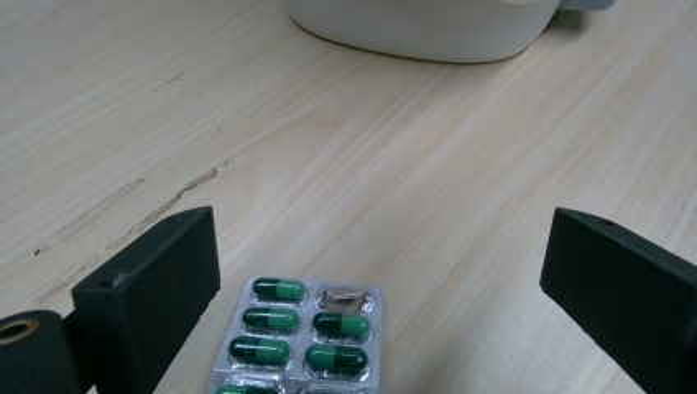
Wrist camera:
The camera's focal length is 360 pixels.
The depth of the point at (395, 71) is 217 mm.
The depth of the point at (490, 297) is 144 mm.
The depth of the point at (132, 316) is 62 mm.
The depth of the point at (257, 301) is 139 mm.
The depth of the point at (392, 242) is 158 mm.
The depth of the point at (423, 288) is 147 mm.
